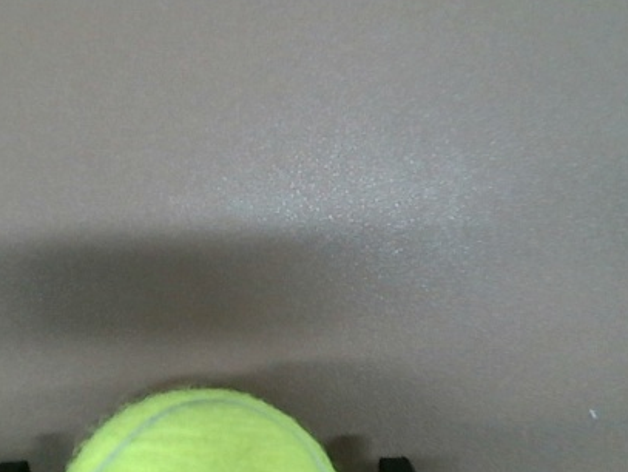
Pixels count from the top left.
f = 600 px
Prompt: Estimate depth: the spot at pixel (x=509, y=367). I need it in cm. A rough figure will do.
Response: Roughly 17 cm

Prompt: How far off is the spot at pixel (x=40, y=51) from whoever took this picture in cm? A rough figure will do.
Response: Roughly 16 cm

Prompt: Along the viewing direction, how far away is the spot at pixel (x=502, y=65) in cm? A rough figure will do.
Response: Roughly 17 cm

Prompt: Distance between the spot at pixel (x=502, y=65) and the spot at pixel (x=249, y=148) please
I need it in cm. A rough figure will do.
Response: Roughly 7 cm

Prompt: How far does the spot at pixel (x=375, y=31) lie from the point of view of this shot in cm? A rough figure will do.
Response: Roughly 17 cm

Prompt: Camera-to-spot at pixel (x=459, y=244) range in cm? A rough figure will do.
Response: Roughly 17 cm

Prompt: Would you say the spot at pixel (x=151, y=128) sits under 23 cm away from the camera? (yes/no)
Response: Yes

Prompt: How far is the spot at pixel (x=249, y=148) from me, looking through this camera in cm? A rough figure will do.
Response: Roughly 17 cm

